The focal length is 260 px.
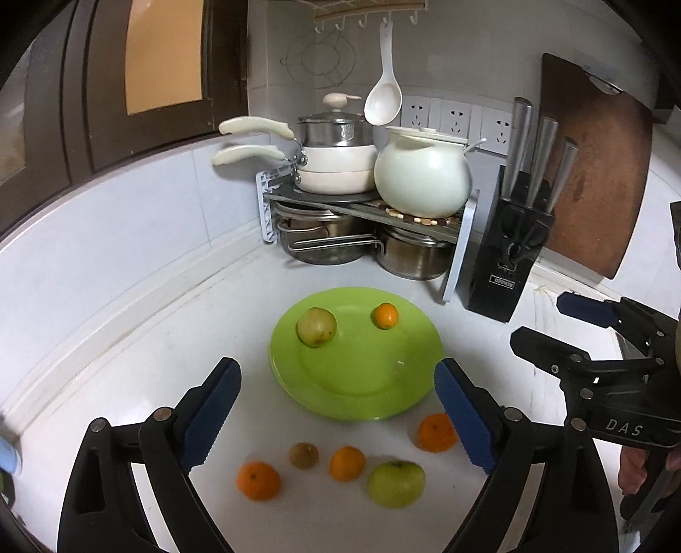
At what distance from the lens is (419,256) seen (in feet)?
1.414

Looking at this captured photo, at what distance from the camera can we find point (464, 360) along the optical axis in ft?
1.045

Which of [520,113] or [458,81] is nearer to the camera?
[520,113]

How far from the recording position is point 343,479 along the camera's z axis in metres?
0.192

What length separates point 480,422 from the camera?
0.217 ft

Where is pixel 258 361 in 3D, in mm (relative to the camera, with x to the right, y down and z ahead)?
(-102, 95, 321)

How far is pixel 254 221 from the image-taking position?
1.761ft

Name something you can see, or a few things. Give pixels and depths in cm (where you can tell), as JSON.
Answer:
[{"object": "white ladle", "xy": [383, 102], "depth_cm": 36.2}, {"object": "black knife block", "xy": [509, 260], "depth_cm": 32.4}, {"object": "brown cutting board", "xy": [596, 170]}, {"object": "brown kiwi", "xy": [303, 455], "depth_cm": 20.5}, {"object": "green plate", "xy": [362, 383], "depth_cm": 29.1}, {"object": "green apple", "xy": [396, 484], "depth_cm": 16.5}]

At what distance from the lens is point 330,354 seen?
1.069 feet

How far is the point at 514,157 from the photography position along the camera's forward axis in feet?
0.734

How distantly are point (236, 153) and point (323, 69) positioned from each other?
0.257m

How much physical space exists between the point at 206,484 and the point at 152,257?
35.8cm

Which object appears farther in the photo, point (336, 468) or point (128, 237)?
point (128, 237)

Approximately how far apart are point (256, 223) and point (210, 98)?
30.2cm

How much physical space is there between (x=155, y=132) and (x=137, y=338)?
0.361 m

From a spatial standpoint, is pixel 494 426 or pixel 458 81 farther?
pixel 458 81

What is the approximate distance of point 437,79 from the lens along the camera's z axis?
364 mm

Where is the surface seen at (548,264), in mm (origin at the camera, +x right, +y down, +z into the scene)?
(458, -53, 431)
